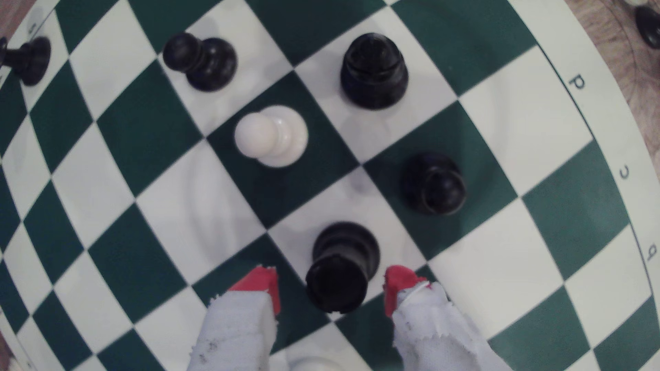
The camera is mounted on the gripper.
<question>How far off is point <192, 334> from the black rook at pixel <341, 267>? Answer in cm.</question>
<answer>Roughly 7.4 cm in a straight line.</answer>
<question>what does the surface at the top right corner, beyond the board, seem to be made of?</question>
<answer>wood, by the look of it</answer>
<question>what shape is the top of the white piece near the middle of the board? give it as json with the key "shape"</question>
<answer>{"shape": "round"}</answer>
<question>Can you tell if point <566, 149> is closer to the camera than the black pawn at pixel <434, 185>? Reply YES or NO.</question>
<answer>NO.</answer>
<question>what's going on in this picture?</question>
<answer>a gripper with red-tipped fingers is reaching toward a black chess piece on a green and white board with several other pieces around it.</answer>
